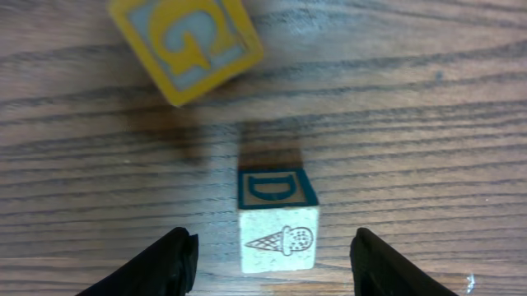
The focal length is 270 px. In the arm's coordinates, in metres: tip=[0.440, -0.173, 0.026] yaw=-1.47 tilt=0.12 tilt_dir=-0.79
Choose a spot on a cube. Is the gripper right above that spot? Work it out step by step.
Cube: at (277, 196)
Spot straight below the gripper: (261, 240)
Offset right in the picture ≈ 0.005 m
Offset up in the picture ≈ 0.014 m
Picture right, in the arm's axes = (cos(yaw), sin(yaw)) = (cos(-1.47), sin(-1.47)) = (0.101, -0.995)
Picture up, in the arm's axes = (-sin(yaw), cos(yaw)) = (0.995, 0.101)
Move = offset right × picture right + offset up × picture up = 0.005 × (0.101, -0.995) + 0.014 × (0.995, 0.101) = (0.014, -0.004) m
New position = tip + move = (0.440, -0.173) + (0.014, -0.004) = (0.454, -0.177) m
Distance to move = √(0.014² + (-0.004)²) = 0.015 m
Lined up (within 0.02 m)? 0.015 < 0.02, so yes
